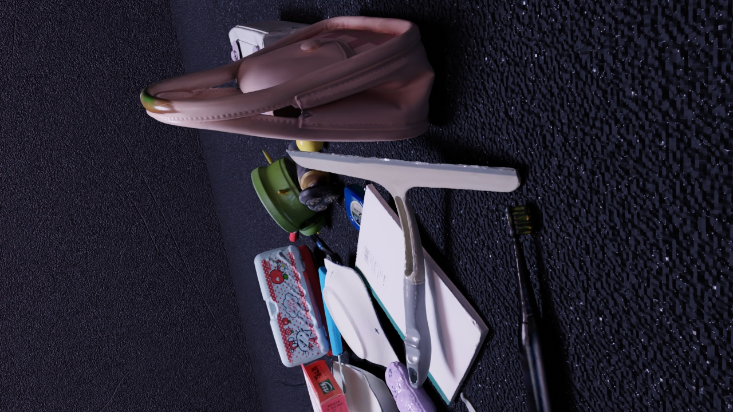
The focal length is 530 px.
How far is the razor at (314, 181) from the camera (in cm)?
79.9
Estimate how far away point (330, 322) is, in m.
0.82
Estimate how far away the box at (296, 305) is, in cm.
91.2
